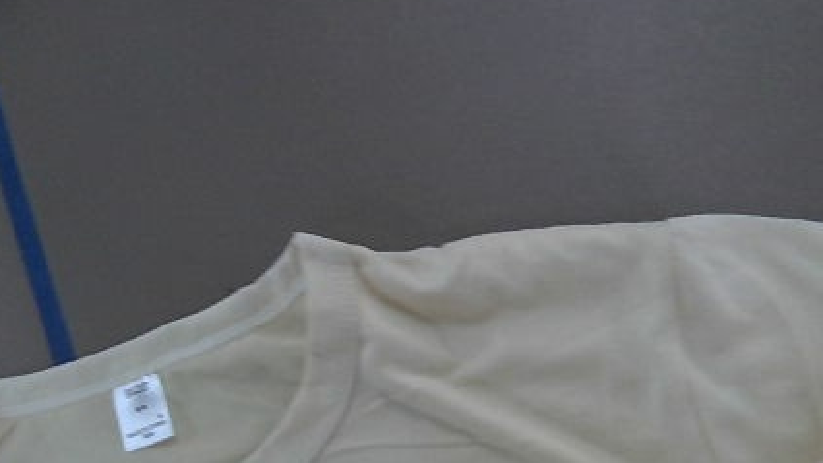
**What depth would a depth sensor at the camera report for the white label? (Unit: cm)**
34.1

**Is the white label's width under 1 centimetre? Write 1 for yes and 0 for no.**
0

